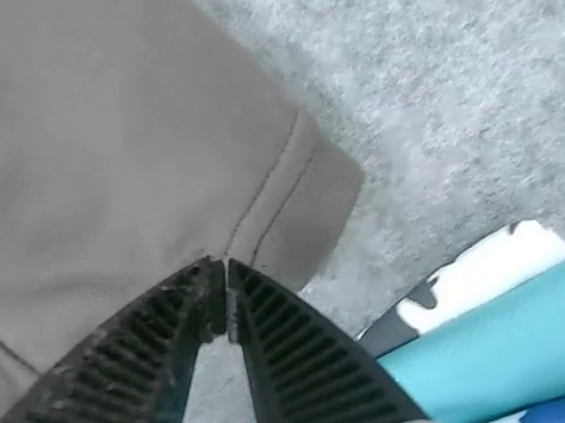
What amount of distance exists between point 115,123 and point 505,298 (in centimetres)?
11.9

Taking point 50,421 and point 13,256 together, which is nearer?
point 50,421

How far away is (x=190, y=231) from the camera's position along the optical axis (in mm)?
157

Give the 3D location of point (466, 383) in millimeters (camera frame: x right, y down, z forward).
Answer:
(53, 49, 161)

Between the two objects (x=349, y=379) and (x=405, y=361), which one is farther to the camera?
(x=405, y=361)

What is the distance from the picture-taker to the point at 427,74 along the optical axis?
15.0 cm

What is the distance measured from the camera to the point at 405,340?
0.168m

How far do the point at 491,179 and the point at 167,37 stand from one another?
0.333 ft

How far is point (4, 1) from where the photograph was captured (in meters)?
0.134

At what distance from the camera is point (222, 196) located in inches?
6.09

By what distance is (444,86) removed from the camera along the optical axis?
0.496 feet

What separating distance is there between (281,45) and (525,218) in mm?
91

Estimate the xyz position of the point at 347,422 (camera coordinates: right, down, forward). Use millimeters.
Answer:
(10, 33, 86)

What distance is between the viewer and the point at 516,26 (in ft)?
0.479

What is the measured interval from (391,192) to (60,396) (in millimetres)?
110

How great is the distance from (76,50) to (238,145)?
0.050 meters

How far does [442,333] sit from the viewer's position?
6.34 inches

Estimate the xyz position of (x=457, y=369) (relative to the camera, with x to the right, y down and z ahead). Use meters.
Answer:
(0.050, 0.045, 0.159)

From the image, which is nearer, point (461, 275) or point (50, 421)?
point (50, 421)

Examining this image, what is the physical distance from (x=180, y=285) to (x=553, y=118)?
0.114 meters

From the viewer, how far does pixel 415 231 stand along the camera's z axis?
6.69 inches
